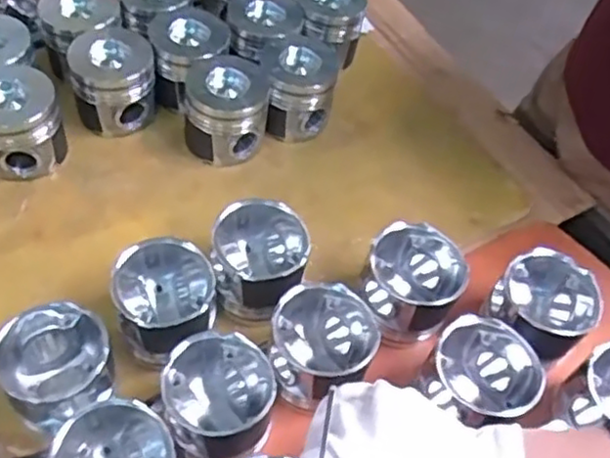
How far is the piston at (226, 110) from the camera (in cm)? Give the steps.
Edge pixels: (226, 54), (226, 165)
Real span ≈ 13.0 cm
Apparent span = 165 − 54 = 111 px
Focal length ≈ 690 px
Distance = focal length × real span ÷ apparent span = 690 × 13.0 ÷ 111 = 80.8 cm
